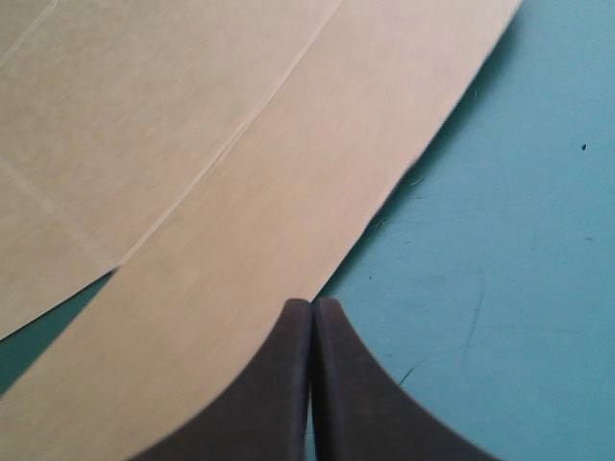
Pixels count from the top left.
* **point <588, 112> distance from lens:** 275 mm
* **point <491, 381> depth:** 215 mm
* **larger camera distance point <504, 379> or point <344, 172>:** point <344, 172>
